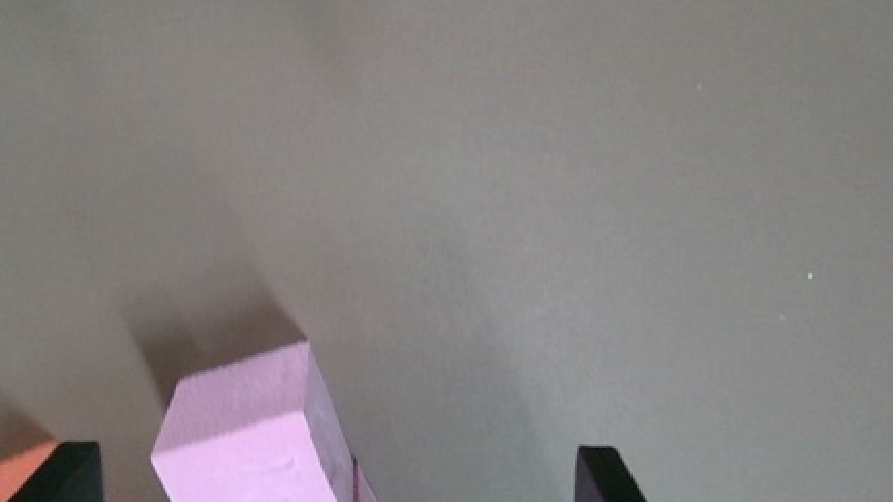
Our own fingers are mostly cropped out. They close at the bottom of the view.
(1) is it lined up with the end pink block near [255, 465] within 3 cm or not
Write 1 for yes and 0 for no.
Solution: 0
(2) Given the gripper's current pointing direction, how far ahead of the fingertips is the end pink block near [255, 465]?
Solution: Approx. 12.0 cm.
